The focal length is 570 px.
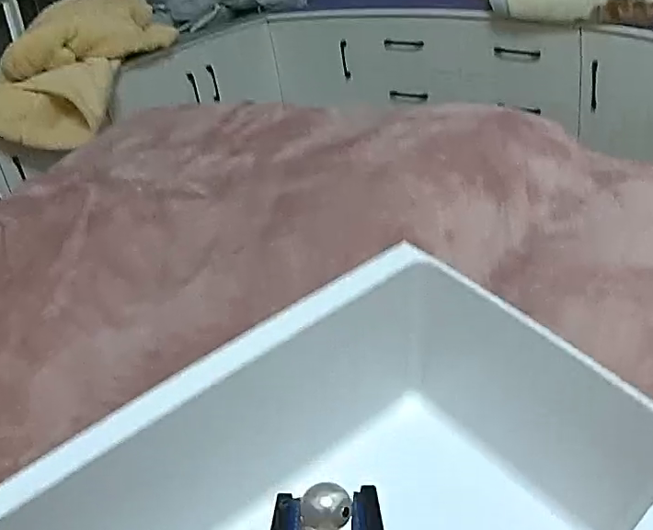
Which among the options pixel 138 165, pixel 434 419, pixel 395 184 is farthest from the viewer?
pixel 138 165

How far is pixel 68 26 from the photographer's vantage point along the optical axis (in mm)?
1362

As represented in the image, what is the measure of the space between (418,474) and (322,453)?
0.180ft

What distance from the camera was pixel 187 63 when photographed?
1.650m

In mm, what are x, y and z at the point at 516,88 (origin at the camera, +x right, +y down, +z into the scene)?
(522, -510, 1474)

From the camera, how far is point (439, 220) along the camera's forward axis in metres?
0.449

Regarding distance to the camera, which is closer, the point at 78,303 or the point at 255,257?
the point at 255,257

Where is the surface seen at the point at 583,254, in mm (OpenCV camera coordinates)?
(211, -14, 434)

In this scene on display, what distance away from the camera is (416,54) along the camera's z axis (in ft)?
5.301

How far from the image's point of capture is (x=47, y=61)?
1344 millimetres

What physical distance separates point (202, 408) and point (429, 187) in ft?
1.039

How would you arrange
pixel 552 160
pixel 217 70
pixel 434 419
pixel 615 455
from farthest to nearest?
pixel 217 70 → pixel 552 160 → pixel 434 419 → pixel 615 455

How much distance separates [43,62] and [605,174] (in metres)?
1.396

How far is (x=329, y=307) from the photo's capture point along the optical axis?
254 mm

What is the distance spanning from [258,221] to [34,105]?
1.093 m

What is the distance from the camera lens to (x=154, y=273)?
1.741ft

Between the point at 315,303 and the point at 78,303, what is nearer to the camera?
the point at 315,303

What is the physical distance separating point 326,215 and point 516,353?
0.787 feet

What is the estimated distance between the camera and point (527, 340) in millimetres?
239

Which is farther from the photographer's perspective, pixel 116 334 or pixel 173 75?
pixel 173 75

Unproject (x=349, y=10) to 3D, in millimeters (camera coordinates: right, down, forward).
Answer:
(72, -821, 1682)

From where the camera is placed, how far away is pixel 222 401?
23.1cm

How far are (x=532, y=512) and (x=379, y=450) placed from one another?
93mm
